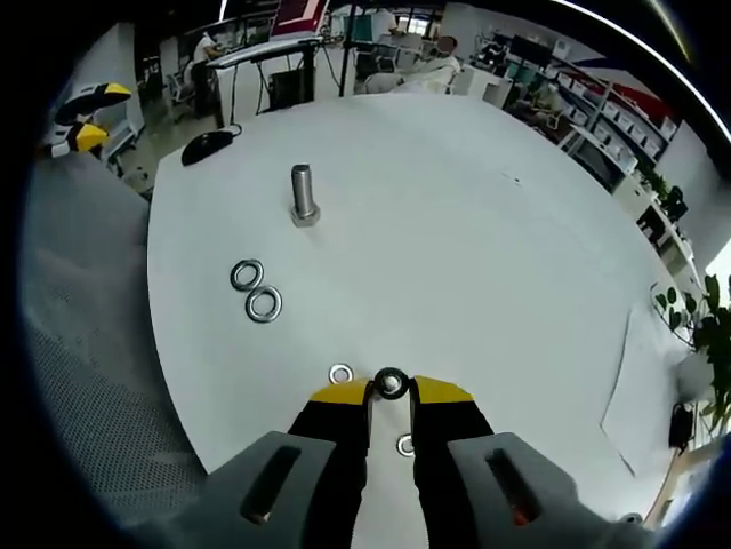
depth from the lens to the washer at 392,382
11.7 cm.
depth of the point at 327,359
17.9 cm.
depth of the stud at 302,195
22.2 cm.
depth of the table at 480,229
28.8 cm.
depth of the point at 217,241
22.4 cm.
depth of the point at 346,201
28.1 cm.
